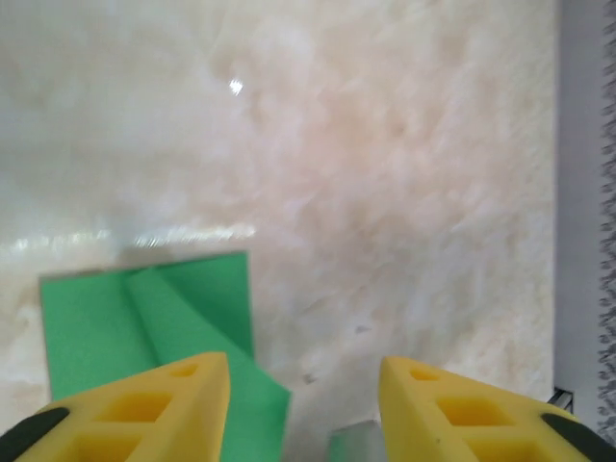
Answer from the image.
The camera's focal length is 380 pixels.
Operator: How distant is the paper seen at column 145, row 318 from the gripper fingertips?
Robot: Approx. 104 millimeters
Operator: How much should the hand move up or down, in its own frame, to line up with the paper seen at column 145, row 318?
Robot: 36 millimeters down
